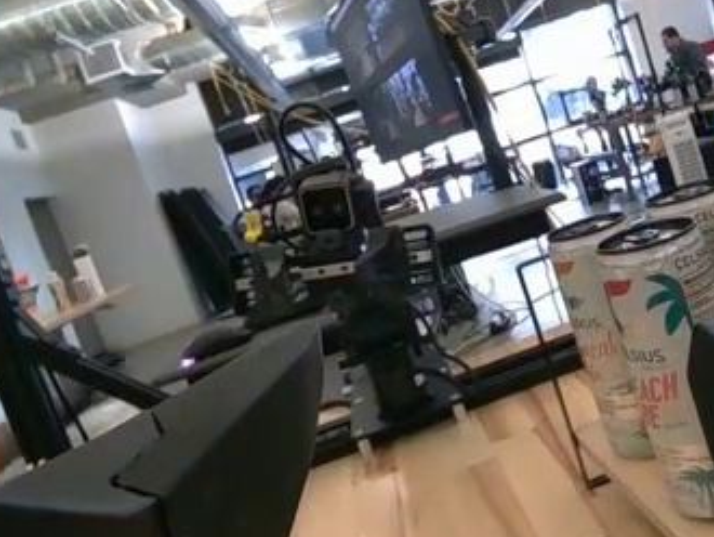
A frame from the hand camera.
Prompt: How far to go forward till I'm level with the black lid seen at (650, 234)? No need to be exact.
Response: 0.26 m

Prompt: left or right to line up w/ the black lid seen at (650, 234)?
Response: right

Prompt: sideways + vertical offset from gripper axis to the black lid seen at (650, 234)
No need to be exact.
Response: right by 0.09 m, down by 0.08 m

